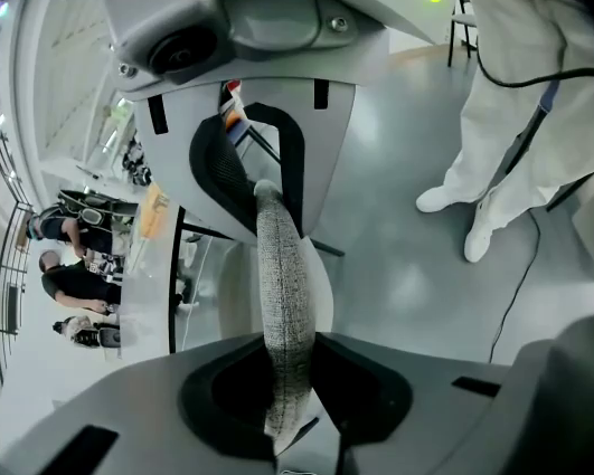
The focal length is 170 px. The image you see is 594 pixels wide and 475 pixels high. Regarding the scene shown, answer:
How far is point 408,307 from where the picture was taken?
63.2 cm

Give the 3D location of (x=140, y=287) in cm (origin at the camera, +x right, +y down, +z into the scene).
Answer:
(-42.3, 13.0, 34.0)

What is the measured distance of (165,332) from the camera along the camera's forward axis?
0.746 ft

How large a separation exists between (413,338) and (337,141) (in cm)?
85.9

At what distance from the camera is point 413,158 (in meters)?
0.807

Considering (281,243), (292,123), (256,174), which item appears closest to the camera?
(292,123)

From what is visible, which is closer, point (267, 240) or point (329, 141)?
point (329, 141)

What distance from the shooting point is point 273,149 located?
1371mm

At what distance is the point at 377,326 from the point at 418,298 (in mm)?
225

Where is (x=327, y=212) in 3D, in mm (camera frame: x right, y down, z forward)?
(177, -145, 978)

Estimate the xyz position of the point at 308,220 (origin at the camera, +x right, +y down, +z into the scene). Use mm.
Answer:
(6, -9, 89)

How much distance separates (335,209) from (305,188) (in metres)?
0.921

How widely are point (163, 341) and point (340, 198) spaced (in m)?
0.982

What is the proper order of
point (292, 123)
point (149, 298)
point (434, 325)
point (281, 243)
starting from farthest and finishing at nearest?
point (434, 325) → point (149, 298) → point (281, 243) → point (292, 123)

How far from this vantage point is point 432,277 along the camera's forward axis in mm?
618

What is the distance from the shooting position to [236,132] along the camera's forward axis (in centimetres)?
91.9

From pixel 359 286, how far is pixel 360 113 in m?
1.222

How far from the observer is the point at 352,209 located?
35.58 inches

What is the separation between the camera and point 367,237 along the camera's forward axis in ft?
2.695

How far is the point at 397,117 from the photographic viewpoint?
928mm

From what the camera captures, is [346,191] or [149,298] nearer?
[149,298]

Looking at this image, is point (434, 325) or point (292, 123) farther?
point (434, 325)

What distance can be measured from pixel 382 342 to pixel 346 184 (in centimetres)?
85.9
